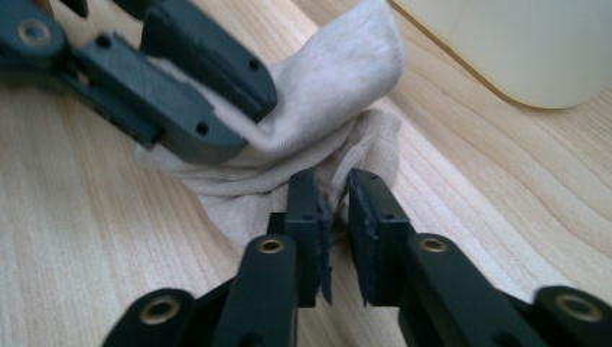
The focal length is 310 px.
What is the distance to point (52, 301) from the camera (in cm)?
10.3

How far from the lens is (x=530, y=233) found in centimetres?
11.2

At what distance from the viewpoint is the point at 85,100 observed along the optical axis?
0.07m

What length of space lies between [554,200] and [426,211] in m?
0.05

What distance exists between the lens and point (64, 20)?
166 mm

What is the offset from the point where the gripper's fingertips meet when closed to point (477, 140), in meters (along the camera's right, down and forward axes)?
(0.062, -0.020, 0.017)

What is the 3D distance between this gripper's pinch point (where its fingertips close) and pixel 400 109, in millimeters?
54

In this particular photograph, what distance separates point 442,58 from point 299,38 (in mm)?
70

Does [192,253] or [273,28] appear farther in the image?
[273,28]

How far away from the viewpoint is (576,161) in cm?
12.5

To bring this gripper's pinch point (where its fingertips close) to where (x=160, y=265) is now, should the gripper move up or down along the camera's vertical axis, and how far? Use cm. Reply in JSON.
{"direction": "down", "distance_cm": 2.5}

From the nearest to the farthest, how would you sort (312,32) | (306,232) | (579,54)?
(306,232) → (579,54) → (312,32)

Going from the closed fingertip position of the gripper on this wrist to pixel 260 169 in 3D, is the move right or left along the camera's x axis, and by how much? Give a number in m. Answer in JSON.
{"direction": "left", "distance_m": 0.023}

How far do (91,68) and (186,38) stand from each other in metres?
0.02

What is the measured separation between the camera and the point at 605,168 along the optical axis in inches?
4.84

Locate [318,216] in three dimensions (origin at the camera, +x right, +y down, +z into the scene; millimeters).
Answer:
(3, 9, 69)

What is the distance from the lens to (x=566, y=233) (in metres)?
0.11

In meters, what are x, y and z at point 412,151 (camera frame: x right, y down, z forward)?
(0.043, -0.009, 0.128)

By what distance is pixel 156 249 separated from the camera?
0.363 ft

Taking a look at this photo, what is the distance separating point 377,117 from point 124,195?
99mm

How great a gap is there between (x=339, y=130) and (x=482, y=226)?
64mm

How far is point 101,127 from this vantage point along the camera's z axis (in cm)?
13.5

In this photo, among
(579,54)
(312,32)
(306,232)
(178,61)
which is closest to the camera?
(306,232)

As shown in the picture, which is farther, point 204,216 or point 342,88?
point 204,216

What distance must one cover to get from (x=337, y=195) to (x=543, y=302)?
0.186ft

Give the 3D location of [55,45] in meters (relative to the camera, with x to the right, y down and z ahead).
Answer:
(-0.053, -0.027, 0.066)
